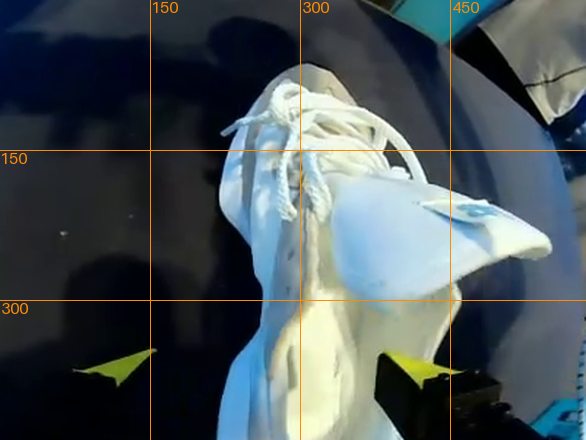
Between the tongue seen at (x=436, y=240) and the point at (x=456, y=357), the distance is 264 mm.
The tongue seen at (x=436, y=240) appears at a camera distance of 70 mm.
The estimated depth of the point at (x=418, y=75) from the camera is 366 mm.
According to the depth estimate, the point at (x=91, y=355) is 146 mm from the camera.
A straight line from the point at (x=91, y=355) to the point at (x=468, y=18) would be 2926 mm long.
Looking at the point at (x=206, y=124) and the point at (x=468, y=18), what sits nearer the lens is the point at (x=206, y=124).
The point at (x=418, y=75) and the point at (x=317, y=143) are 336 mm apart.
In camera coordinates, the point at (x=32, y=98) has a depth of 168 mm.
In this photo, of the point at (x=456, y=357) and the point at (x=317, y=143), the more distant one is the point at (x=456, y=357).
